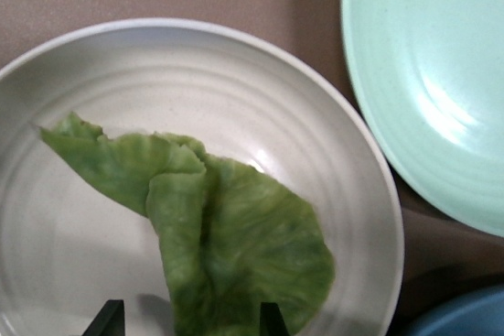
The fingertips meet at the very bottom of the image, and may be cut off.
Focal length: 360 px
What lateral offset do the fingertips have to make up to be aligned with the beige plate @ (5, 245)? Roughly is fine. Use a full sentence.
The lateral offset of the beige plate @ (5, 245) from the gripper fingertips is 8cm to the left.
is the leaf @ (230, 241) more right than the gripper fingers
Yes
